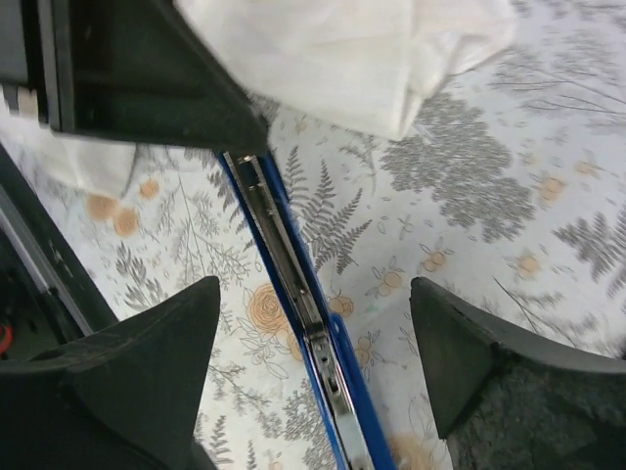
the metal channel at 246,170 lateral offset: left by 3.3 centimeters
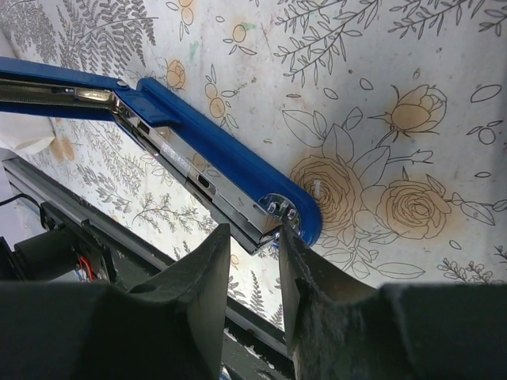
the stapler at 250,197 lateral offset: left by 0.2 centimeters
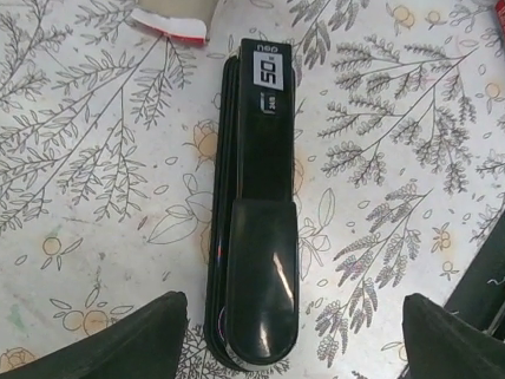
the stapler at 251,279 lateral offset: left by 1.6 centimeters
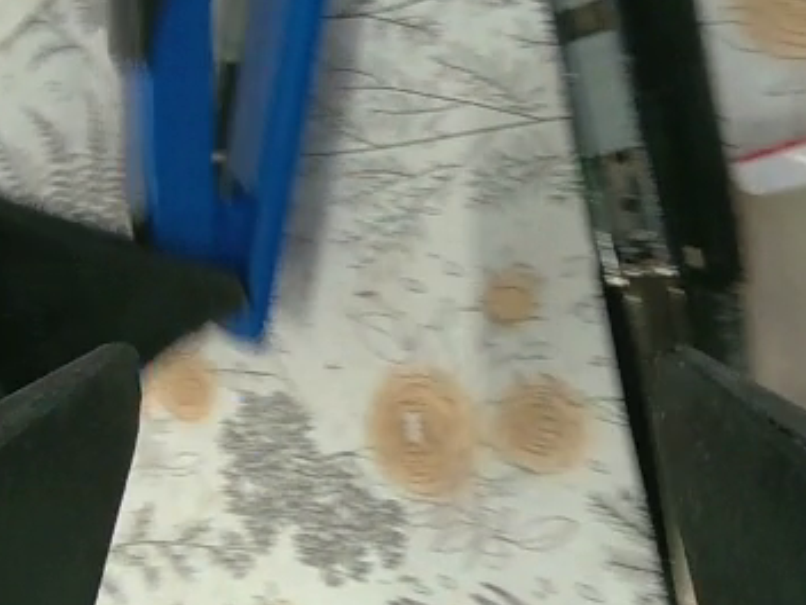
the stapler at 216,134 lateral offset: left by 5.4 centimeters
